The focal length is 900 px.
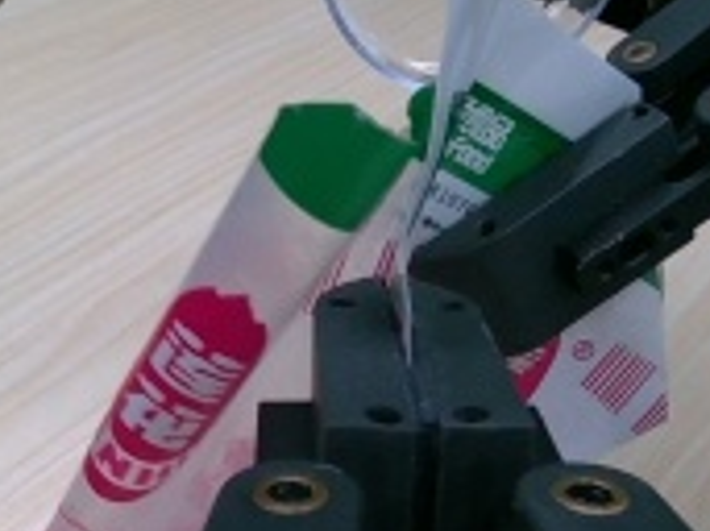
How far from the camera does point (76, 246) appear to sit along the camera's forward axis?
348mm

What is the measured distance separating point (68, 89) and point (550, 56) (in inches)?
13.26

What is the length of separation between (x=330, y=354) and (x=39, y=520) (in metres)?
0.189

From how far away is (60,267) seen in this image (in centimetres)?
33.8

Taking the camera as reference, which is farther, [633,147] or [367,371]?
[633,147]

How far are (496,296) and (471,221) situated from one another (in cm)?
1.4

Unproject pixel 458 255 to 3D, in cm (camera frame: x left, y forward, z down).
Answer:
(-1.7, 15.2, -0.1)

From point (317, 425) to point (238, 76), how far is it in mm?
394

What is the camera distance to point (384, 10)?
1.762ft

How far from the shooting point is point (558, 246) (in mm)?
156

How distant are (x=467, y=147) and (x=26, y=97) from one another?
32.9 centimetres

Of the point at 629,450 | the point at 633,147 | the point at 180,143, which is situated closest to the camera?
the point at 633,147

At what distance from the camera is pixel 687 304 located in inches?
13.94

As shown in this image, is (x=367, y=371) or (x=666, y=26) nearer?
(x=367, y=371)

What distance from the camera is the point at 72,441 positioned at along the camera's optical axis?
27.4 centimetres

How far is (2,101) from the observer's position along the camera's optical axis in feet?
1.396

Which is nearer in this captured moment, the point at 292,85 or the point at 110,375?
the point at 110,375

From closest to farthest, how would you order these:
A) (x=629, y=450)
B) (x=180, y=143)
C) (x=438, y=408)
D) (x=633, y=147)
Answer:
(x=438, y=408) → (x=633, y=147) → (x=629, y=450) → (x=180, y=143)

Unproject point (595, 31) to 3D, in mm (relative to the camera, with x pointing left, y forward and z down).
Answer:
(-138, 537, -133)

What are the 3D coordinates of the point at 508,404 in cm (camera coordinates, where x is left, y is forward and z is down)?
(-1.5, 8.6, 1.3)

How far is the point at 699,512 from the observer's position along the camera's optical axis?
276 mm

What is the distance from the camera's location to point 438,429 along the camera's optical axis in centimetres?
8.3

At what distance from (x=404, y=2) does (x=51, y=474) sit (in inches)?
14.75
